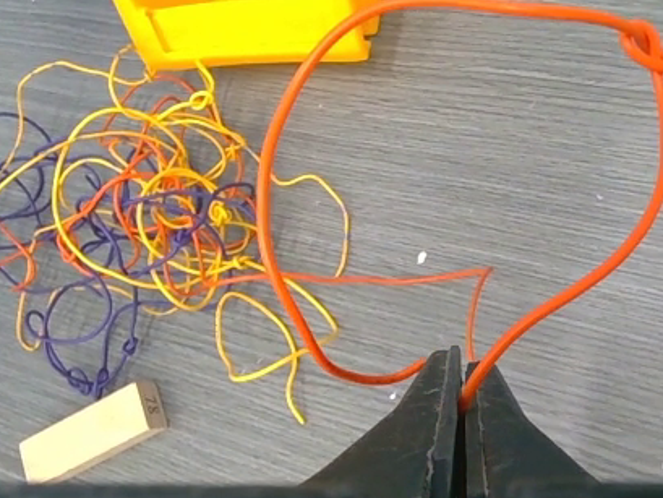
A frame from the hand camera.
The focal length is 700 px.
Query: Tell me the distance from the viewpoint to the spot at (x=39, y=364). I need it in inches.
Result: 16.0 in
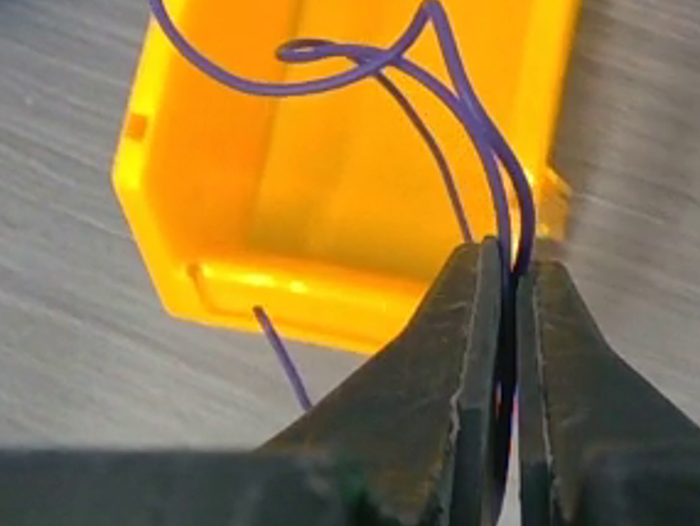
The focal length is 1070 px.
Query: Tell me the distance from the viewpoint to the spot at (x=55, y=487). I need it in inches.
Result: 1.4 in
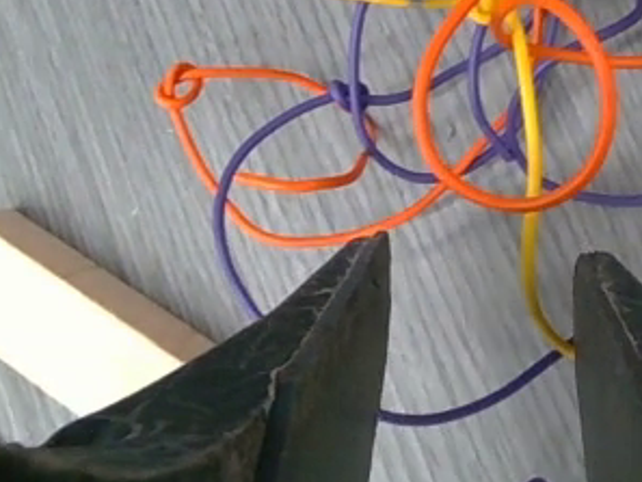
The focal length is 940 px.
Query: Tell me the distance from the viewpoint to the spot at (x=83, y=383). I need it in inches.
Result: 8.4 in
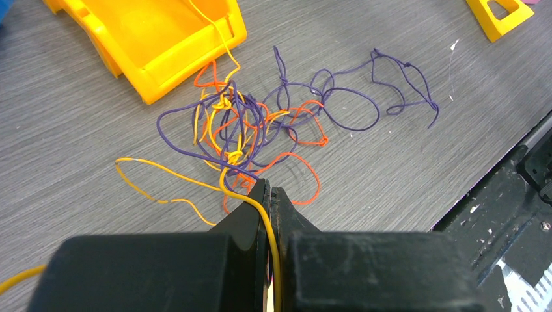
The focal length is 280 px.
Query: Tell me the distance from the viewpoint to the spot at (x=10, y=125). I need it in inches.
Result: 9.2 in
